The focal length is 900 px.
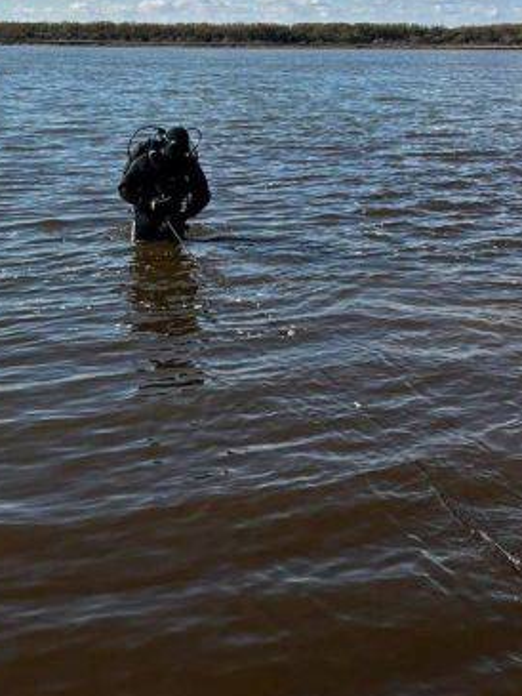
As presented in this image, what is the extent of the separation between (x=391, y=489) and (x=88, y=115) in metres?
28.5

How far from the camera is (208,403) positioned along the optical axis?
7.15 meters

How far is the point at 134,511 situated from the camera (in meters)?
5.42

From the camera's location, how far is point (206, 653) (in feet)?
14.0

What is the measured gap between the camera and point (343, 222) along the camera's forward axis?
14.2m

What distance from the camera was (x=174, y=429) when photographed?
6.60 metres

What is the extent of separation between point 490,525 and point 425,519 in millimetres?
362

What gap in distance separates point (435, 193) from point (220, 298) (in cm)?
814

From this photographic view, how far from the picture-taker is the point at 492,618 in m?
4.70

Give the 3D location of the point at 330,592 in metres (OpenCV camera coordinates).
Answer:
(0.33, 1.22, 4.82)

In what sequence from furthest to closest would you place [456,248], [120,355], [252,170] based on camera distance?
1. [252,170]
2. [456,248]
3. [120,355]

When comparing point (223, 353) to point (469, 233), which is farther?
point (469, 233)

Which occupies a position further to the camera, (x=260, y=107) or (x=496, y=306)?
(x=260, y=107)

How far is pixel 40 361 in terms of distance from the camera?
7684mm

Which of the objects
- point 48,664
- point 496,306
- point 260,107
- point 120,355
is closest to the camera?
point 48,664

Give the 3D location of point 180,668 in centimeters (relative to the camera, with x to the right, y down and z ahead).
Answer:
(-37, 141, 416)

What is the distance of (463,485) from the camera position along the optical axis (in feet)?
19.7

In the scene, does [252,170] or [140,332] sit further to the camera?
[252,170]

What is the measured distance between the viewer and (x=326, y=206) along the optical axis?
51.0 feet

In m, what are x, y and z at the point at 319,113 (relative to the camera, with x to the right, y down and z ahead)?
(2.25, -9.17, 34.96)

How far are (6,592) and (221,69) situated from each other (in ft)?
244

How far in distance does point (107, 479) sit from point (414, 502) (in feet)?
6.21

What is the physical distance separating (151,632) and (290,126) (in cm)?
2678
